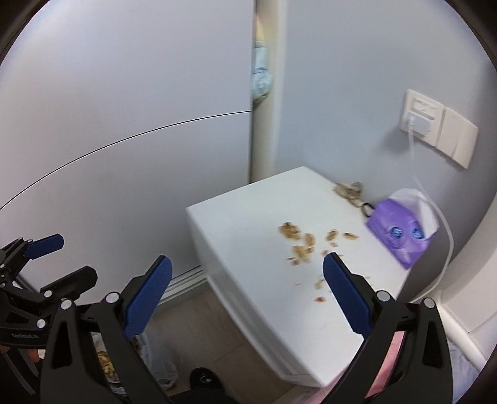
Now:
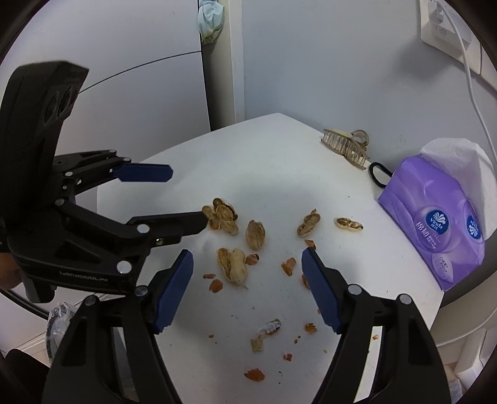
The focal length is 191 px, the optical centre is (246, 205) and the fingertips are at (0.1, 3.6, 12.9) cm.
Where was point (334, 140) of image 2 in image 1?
[341, 189]
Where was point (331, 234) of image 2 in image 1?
[340, 240]
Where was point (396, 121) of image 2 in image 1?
[380, 178]
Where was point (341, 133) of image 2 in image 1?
[345, 185]
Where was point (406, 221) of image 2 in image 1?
[381, 234]
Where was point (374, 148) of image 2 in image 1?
[366, 194]
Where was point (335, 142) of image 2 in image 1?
[341, 190]
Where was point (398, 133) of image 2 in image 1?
[380, 184]
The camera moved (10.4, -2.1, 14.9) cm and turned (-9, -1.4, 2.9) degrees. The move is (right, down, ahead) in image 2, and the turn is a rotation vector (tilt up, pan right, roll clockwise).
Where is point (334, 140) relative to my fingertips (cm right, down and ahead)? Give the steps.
Match in image 1: (341, 189)
Lens distortion: too large to triangulate
Estimated depth ≈ 23.1 cm
Right of the camera ≈ 12.1 cm
Down from the camera ≈ -8.9 cm
From the fingertips = (right, down, depth) - fingertips = (12.1, -8.9, 23.1) - (0.1, 3.6, 12.9) = (12.0, -12.5, 10.2) cm
Is that point where the fingertips would close? no
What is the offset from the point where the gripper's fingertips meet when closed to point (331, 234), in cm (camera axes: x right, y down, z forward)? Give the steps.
Match in image 1: (340, 240)
Lens distortion: too large to triangulate
Estimated depth ≈ 15.3 cm
Right of the camera ≈ 7.4 cm
Down from the camera ≈ 2.5 cm
From the fingertips = (right, down, depth) - fingertips = (7.4, 2.5, 15.3) - (0.1, 3.6, 12.9) = (7.3, -1.1, 2.4) cm
Is that point where the fingertips would close? no
